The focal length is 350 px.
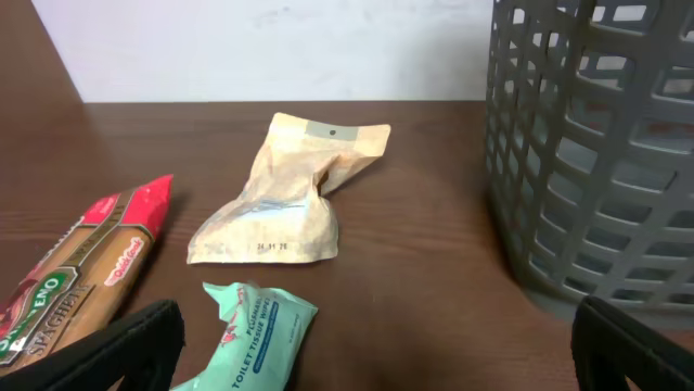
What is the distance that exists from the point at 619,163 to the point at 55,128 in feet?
2.433

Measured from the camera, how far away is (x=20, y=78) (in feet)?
1.825

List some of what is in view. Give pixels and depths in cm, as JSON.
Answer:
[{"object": "beige pouch", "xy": [287, 196], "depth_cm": 33.7}, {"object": "red spaghetti pack", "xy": [76, 273], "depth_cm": 26.9}]

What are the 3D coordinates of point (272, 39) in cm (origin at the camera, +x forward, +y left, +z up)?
(56.2, 12.4, 25.1)

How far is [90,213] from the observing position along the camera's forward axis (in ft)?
1.079

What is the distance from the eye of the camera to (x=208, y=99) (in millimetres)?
636

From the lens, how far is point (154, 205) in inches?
13.38

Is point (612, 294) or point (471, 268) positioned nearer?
point (612, 294)

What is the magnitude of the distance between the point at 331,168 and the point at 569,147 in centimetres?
22.8

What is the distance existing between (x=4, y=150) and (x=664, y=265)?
30.30 inches

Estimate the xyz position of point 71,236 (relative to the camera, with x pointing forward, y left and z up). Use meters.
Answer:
(0.305, 0.244, -0.035)

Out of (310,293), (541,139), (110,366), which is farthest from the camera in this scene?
(310,293)

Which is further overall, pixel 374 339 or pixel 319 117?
pixel 319 117

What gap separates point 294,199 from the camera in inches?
12.59

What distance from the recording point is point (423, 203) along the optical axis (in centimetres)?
38.4

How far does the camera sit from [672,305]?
0.749 ft

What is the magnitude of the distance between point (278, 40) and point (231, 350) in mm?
496

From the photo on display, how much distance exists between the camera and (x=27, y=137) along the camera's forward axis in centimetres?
55.1
